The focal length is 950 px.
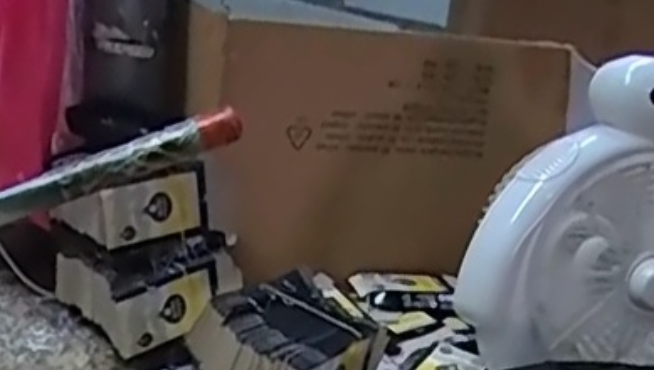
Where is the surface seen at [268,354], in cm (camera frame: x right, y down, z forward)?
(-4.0, 11.4, 63.4)

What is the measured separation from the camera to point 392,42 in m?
0.846

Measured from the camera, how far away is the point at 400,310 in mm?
859

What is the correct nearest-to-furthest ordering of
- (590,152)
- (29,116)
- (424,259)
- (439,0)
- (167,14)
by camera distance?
(590,152), (29,116), (167,14), (424,259), (439,0)

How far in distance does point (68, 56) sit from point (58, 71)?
23mm

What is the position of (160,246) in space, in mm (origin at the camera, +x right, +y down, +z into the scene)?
(-129, 47, 729)

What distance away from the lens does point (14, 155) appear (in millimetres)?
748

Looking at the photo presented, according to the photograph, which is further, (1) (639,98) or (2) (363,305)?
(2) (363,305)

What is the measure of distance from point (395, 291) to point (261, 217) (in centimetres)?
14.5

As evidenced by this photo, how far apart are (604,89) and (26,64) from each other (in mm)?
445

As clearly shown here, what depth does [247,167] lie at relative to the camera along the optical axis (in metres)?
0.871

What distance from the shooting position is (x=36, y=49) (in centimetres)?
74.2

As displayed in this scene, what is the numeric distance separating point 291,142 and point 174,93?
0.378 feet

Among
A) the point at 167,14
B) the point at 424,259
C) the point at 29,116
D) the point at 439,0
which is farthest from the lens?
the point at 439,0

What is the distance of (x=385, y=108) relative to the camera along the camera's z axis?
2.864 ft

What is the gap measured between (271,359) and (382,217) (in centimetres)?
31.6

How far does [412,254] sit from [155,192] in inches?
12.37

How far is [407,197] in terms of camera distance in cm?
92.2

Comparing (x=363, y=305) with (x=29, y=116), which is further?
(x=363, y=305)

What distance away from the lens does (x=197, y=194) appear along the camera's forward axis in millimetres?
746

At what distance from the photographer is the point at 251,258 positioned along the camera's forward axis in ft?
3.023

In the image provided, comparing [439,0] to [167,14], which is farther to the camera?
[439,0]

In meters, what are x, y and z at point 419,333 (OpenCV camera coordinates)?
(0.081, 0.131, 0.833)
